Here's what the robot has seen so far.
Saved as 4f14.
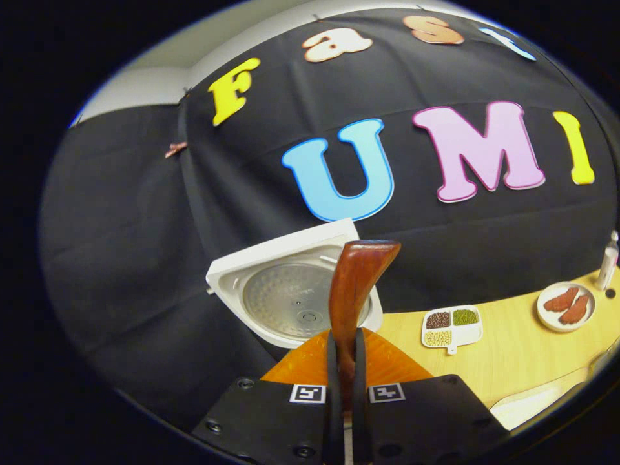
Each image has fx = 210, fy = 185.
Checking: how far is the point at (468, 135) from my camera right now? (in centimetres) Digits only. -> 36.8
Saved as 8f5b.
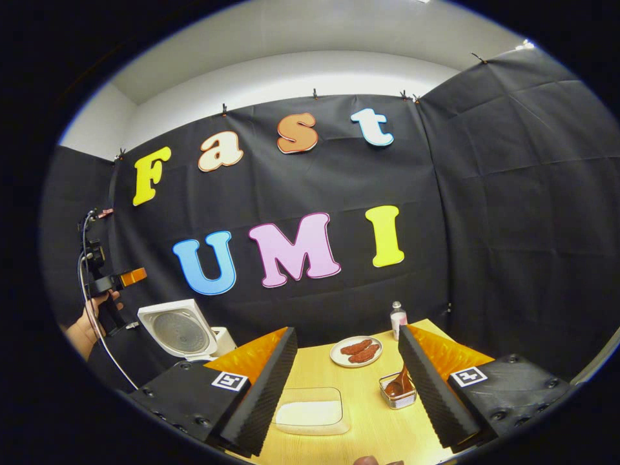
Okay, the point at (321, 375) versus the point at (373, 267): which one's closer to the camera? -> point at (321, 375)
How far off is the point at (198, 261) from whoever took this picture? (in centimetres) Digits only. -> 85.6
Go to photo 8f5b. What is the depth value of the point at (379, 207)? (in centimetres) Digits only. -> 89.8
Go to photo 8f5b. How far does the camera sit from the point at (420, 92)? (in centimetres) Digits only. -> 97.4
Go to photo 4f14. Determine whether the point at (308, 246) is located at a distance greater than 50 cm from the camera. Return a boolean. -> False
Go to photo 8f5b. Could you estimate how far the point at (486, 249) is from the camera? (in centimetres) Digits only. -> 68.0
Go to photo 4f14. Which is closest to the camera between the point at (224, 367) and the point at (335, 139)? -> point at (335, 139)
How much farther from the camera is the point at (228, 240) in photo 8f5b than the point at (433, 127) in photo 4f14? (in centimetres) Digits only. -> 46.8
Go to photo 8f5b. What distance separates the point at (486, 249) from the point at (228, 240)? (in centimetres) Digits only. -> 118.0
